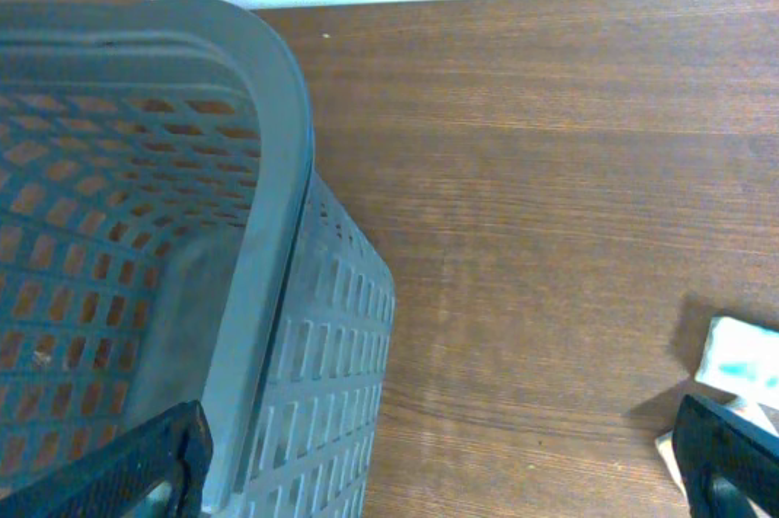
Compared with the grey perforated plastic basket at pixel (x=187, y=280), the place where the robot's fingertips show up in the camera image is lower.
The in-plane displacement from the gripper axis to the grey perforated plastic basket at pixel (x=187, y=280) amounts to 25.0 centimetres left and 14.7 centimetres down.
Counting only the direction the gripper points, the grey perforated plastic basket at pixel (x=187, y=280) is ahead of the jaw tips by 32.5 centimetres.
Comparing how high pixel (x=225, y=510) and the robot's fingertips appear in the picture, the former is lower.
